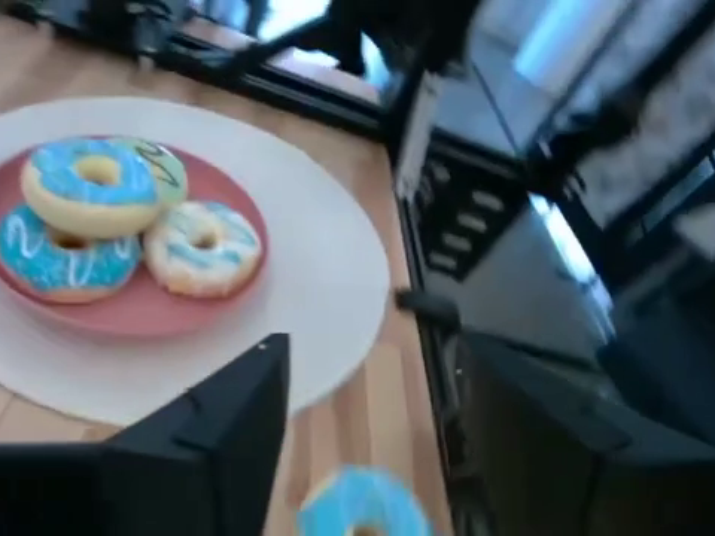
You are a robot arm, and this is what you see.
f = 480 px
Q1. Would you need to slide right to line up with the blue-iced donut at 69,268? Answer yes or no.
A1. no

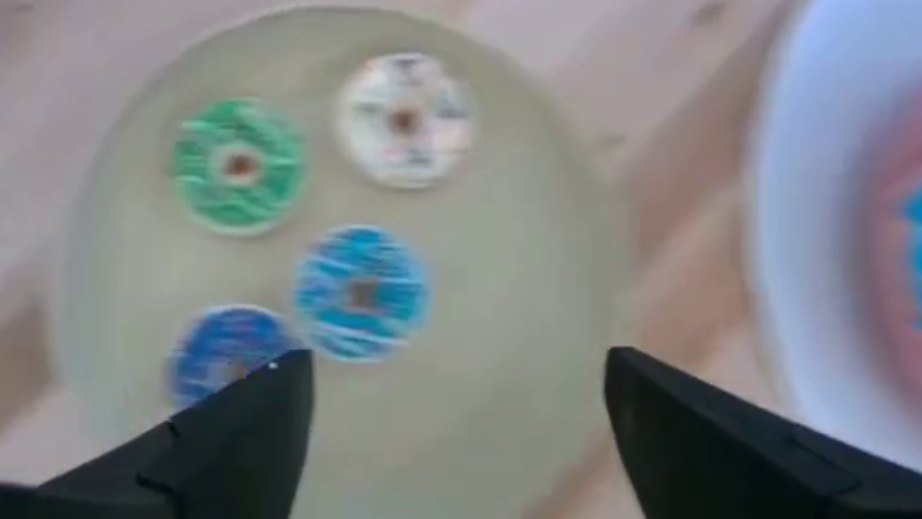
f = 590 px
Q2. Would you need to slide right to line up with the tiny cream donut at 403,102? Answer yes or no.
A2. no

